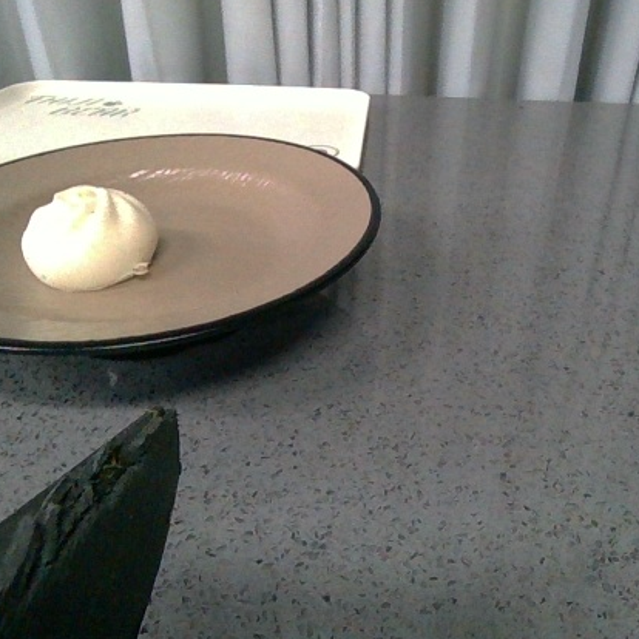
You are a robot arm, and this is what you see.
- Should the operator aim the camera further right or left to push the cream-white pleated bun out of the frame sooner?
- right
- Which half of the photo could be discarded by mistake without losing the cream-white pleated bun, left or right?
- right
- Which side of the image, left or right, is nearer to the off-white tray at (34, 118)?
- left
